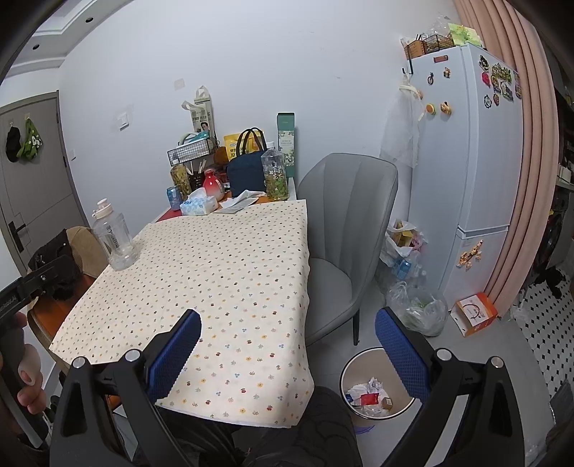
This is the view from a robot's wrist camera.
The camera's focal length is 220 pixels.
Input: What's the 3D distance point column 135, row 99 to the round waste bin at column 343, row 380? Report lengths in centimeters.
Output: 181.7 centimetres
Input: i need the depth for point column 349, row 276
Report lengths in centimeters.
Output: 85.6 centimetres
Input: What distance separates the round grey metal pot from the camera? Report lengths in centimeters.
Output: The camera can't see the round grey metal pot from here.
